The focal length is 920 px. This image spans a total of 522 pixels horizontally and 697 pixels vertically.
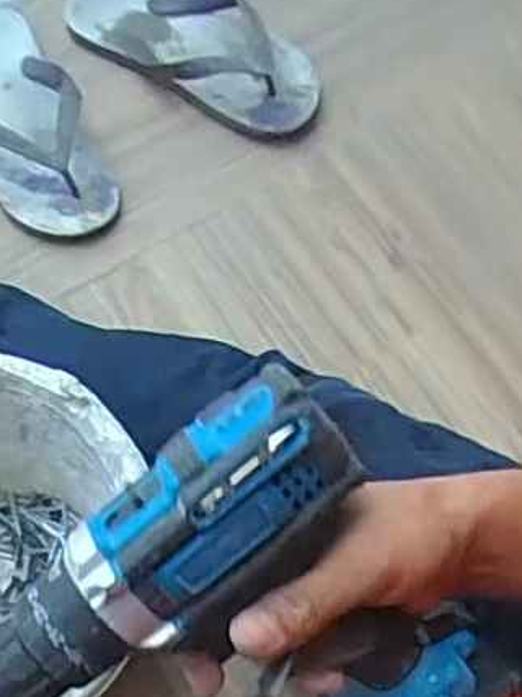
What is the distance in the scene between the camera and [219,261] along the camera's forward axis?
0.775 metres

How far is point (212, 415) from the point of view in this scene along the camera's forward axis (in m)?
0.375

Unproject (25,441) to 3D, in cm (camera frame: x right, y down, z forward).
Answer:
(-16.0, 6.3, 61.5)

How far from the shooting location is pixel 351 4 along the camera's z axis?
89.6cm

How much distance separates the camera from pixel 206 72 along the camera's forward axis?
0.812m

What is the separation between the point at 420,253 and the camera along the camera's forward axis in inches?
30.80

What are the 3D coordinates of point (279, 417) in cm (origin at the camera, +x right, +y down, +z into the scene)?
(0.7, 2.6, 34.1)

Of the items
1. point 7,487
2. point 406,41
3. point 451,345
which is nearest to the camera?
point 7,487

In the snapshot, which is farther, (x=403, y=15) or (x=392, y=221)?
(x=403, y=15)

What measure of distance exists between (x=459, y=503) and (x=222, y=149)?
50.0 cm

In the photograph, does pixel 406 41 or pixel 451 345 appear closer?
pixel 451 345

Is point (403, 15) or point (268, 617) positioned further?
point (403, 15)

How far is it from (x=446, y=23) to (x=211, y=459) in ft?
2.211

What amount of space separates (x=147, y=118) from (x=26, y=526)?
0.377 meters

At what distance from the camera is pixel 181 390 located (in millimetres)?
591

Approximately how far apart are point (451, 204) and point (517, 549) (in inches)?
17.48

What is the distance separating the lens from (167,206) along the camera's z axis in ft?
2.609

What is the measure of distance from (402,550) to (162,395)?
0.263m

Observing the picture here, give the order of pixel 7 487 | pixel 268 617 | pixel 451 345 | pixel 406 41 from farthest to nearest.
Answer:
pixel 406 41 > pixel 451 345 > pixel 7 487 > pixel 268 617

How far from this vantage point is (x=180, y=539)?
33.4 centimetres

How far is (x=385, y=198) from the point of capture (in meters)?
0.800

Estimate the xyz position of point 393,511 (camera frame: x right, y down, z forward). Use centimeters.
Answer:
(5.5, 6.8, 37.6)

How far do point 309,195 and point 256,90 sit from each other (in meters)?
0.095
